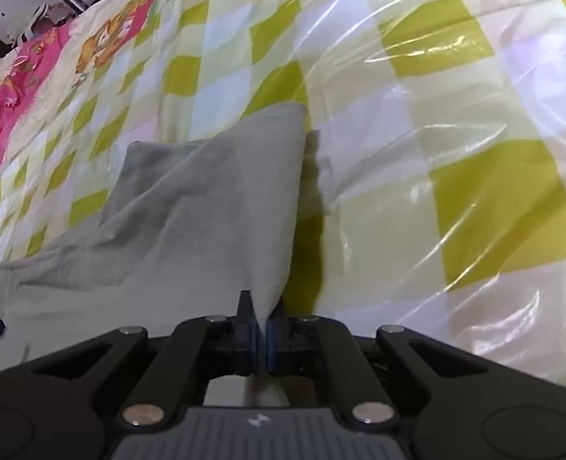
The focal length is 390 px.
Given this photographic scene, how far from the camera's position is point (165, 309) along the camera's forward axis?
18.2cm

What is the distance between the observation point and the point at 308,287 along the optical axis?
0.170 meters

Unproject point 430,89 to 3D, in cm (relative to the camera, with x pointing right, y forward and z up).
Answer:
(7.4, 17.7, 6.9)

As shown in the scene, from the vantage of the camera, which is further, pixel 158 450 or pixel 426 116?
pixel 426 116

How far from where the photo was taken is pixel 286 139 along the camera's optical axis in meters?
0.187

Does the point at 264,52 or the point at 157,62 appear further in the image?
the point at 157,62

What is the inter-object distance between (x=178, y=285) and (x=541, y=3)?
0.833 ft

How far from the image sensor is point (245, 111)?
0.261 metres

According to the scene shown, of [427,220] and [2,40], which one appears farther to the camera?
[2,40]

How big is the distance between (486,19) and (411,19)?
0.047 meters

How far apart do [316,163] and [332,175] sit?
0.010 metres

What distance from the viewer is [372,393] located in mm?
65

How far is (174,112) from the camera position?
315 mm

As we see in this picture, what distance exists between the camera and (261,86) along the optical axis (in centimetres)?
26.1

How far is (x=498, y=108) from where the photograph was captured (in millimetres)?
154

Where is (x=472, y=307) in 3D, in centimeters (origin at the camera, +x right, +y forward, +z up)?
(6.7, 12.6, -2.8)

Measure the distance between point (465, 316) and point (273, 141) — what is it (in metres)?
0.119

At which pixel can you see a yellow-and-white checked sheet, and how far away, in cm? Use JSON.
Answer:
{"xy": [499, 92], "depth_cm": 15.7}
